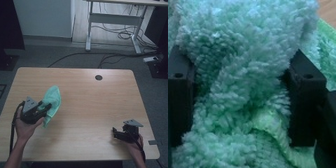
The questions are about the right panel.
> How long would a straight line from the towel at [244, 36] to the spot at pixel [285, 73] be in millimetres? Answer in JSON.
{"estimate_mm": 19}
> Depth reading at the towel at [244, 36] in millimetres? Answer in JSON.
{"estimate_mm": 79}
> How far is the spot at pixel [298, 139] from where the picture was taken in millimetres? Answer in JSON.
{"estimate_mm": 84}
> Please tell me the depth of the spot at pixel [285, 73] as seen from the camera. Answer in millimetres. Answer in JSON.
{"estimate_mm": 86}
